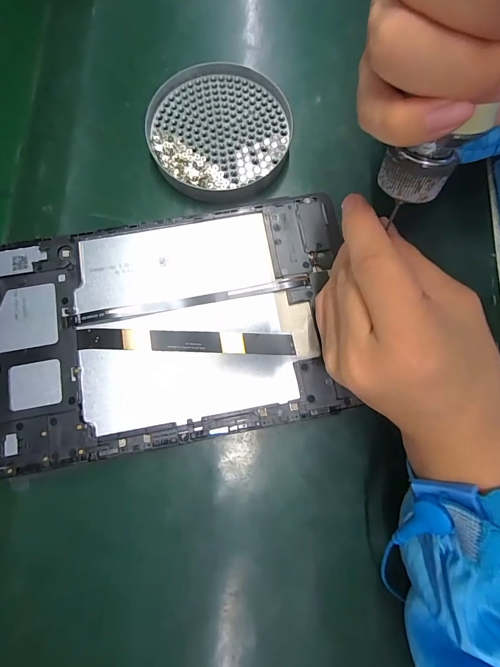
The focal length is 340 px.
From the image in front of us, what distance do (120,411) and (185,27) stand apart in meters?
0.336

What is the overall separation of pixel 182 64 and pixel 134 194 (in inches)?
5.15

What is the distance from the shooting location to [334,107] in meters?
0.267

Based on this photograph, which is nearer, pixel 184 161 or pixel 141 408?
pixel 141 408

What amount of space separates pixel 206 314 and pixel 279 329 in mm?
50

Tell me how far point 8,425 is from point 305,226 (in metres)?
0.230

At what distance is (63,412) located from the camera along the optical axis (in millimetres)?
215

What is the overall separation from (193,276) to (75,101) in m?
0.196

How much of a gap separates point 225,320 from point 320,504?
140 mm

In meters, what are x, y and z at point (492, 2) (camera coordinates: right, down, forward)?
(0.058, -0.080, 0.072)

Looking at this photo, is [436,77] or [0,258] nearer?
[436,77]

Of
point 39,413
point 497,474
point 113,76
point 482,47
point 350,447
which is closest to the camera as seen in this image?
point 482,47

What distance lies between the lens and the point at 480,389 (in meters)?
0.147

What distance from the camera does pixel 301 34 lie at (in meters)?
0.272

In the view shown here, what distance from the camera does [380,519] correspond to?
0.252 m

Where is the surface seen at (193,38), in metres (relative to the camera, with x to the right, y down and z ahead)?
(-0.052, -0.268, 0.271)

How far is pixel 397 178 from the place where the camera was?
131 millimetres

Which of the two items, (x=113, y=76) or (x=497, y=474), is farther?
(x=113, y=76)

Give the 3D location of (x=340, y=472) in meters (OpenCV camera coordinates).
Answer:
(0.061, 0.091, 0.242)

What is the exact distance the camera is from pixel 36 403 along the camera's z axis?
21.6 cm

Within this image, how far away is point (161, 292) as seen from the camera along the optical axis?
22.3 cm

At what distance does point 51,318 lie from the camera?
220mm

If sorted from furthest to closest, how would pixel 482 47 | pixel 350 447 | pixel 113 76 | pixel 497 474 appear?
pixel 113 76 > pixel 350 447 > pixel 497 474 > pixel 482 47
